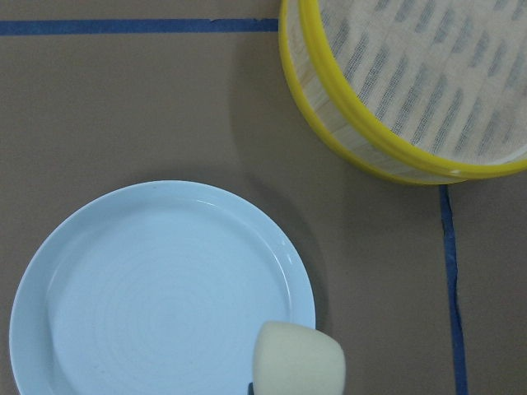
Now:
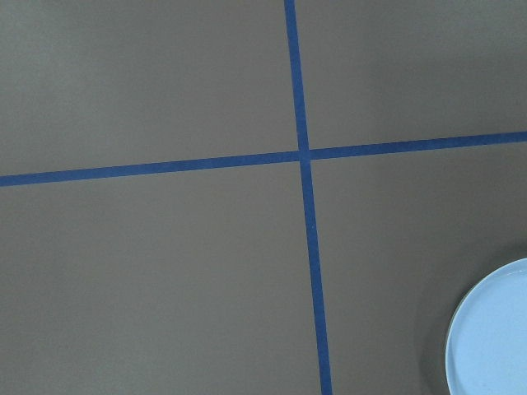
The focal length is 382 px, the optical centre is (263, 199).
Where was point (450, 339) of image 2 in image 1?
[36, 303]
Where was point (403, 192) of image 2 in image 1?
out of view
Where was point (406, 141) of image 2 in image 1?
out of view
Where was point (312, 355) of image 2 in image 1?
out of view
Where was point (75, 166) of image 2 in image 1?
out of view
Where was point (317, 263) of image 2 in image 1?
out of view
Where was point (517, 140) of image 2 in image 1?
[161, 30]
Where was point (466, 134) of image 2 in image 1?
[88, 17]
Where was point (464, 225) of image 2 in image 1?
[79, 144]
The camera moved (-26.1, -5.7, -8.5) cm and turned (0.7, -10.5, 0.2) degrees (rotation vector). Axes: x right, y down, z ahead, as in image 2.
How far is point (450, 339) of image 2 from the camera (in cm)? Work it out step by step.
Match in image 1: (36, 303)
Lens distortion: small
Without the rotation = (36, 303) rotated by (-0.7, 10.5, -0.2) degrees = (122, 300)
Disparity in x = 122 - 450 = -328 px
Pixels from centre = 122 - 263 = -141 px
Depth = (focal length · move right - pixels from centre · move ahead) / disparity = (382 · (-26.1) - (-141) · (-8.5)) / (-328) = (-9970.2 - 1198.5) / (-328) = -11168.7 / (-328) = 34.1 cm
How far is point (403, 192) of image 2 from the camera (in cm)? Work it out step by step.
Match in image 1: out of view, so can't triangulate
Depth by eye ≈ 36.0 cm
